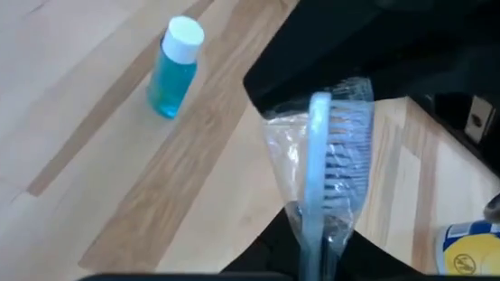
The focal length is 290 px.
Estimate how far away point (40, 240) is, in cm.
18.4
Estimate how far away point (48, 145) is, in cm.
20.3
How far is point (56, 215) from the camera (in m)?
0.193
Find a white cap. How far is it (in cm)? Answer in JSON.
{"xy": [183, 37], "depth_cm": 18.3}
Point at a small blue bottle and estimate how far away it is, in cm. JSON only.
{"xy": [176, 64], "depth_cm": 19.7}
